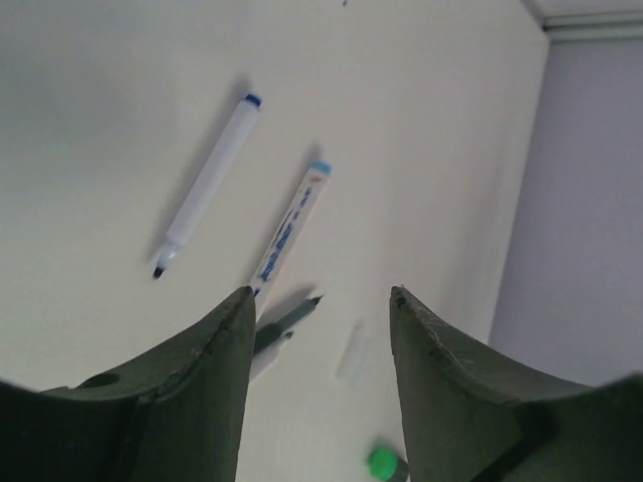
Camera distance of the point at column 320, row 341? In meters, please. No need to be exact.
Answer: 0.28 meters.
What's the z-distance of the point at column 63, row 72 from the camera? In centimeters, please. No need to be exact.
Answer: 13 centimeters.
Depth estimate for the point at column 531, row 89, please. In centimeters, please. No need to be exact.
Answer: 55 centimeters.
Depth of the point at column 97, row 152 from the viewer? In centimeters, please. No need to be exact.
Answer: 15 centimeters.
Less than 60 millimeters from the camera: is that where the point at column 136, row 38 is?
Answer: Nope.
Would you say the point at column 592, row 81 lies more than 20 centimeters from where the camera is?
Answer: Yep.
